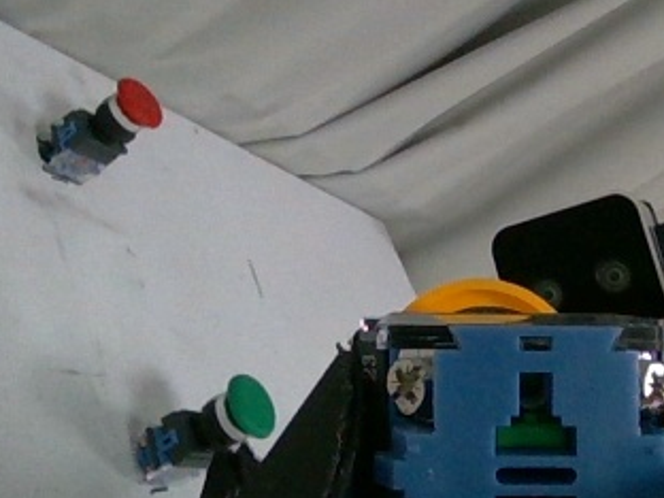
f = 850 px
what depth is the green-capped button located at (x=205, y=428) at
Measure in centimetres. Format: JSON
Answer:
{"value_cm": 48.1}
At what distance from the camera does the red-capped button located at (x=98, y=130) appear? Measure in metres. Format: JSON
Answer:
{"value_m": 0.555}
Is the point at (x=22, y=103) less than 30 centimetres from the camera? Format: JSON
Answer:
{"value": false}
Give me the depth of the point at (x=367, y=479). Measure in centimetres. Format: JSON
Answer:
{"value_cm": 8.6}
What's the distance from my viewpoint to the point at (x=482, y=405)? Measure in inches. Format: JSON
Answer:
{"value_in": 3.3}
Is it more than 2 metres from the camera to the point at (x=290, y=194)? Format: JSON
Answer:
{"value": false}
